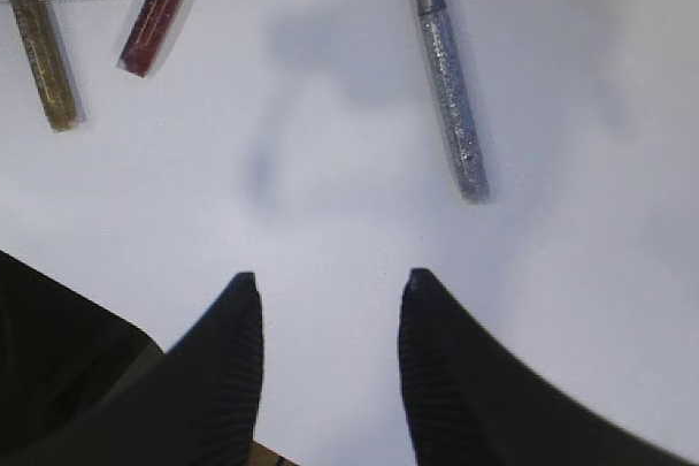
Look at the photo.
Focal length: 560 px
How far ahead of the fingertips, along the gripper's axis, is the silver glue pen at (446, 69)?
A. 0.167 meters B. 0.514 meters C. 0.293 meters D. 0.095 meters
A
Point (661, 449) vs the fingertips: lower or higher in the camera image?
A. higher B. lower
B
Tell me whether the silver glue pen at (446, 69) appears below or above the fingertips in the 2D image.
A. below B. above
B
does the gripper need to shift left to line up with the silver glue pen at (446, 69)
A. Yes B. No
B
